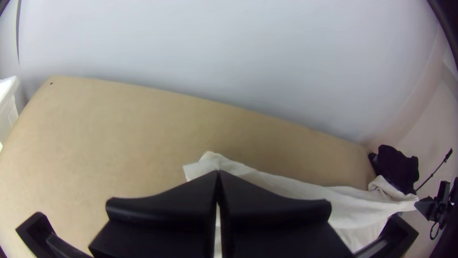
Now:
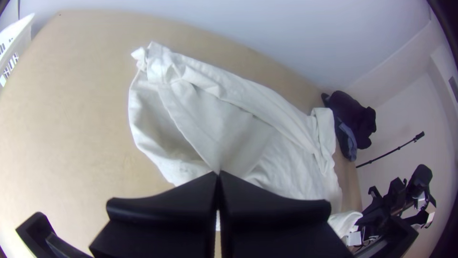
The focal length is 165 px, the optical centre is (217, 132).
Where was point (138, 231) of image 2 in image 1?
on the gripper
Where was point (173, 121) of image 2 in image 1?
out of view
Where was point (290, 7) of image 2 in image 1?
[342, 65]
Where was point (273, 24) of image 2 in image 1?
[325, 88]
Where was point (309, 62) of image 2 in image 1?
[353, 120]
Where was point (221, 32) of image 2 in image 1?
[269, 105]
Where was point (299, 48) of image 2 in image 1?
[346, 108]
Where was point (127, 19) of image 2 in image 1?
[150, 105]
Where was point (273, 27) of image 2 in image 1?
[324, 92]
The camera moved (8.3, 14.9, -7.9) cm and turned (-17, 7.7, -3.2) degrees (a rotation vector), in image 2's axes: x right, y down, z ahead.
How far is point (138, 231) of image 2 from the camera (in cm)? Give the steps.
Match in image 1: it moves with the camera, so can't triangulate
Depth ~ 4.0 cm
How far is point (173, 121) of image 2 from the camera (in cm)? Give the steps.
Match in image 1: out of view, so can't triangulate
Depth ~ 20.5 cm
